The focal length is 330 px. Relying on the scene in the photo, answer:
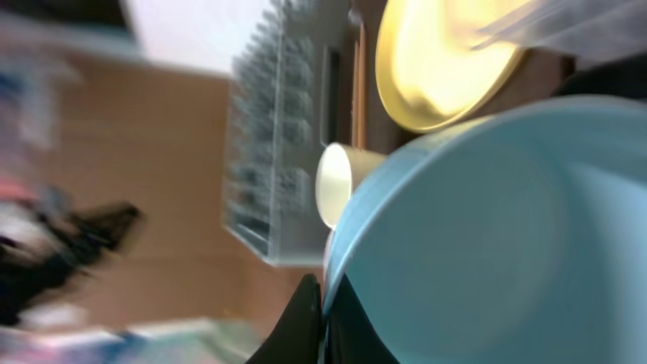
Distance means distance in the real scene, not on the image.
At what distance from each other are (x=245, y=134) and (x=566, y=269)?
0.840m

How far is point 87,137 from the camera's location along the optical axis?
93.2cm

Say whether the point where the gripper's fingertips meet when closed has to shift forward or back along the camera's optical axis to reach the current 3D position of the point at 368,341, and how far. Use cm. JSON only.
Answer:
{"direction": "back", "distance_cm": 3.6}

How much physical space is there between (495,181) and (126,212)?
0.492 metres

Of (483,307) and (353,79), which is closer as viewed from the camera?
(483,307)

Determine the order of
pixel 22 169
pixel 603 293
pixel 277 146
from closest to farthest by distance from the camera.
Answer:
pixel 603 293 < pixel 277 146 < pixel 22 169

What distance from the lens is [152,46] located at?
90.8 cm

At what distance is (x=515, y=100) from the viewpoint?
0.226 meters

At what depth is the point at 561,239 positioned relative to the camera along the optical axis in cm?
13.3

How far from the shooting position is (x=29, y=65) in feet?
2.896

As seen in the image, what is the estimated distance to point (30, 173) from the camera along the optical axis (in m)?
0.883

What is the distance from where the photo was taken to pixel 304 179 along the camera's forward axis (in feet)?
1.506

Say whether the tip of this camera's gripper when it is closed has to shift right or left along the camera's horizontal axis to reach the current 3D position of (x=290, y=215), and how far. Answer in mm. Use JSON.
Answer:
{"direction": "left", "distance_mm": 41}

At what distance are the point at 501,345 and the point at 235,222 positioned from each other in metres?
0.791

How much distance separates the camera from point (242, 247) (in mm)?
1101

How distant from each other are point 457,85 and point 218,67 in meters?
0.916

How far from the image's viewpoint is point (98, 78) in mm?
943

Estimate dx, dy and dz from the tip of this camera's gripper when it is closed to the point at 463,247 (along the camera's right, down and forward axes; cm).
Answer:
(6.0, -0.7, 4.3)

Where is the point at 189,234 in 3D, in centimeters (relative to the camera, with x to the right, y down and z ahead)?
(-41.5, 17.0, 103.7)

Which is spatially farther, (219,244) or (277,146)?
(219,244)

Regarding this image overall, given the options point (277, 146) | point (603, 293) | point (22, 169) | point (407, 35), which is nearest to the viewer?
point (603, 293)

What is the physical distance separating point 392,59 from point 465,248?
273mm

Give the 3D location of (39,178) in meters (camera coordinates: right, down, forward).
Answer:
(-0.770, -0.006, 0.891)

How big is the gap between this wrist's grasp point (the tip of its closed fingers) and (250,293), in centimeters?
102.0

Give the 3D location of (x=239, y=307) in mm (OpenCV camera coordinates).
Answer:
(-273, 427, 1097)

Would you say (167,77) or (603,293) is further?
(167,77)

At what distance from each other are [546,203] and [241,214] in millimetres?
798
